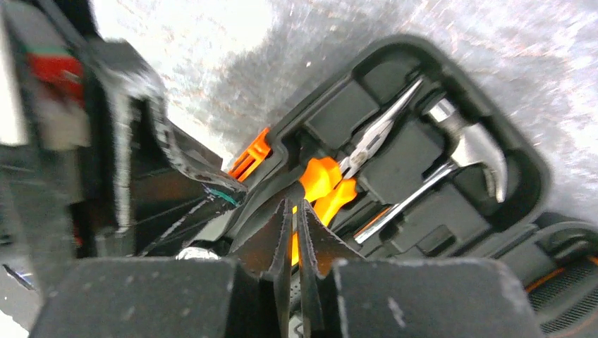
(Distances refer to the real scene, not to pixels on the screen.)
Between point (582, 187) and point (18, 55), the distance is 29 centimeters.
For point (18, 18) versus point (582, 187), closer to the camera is point (18, 18).
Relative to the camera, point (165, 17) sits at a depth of 21 centimeters.
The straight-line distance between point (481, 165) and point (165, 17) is 23 centimeters.
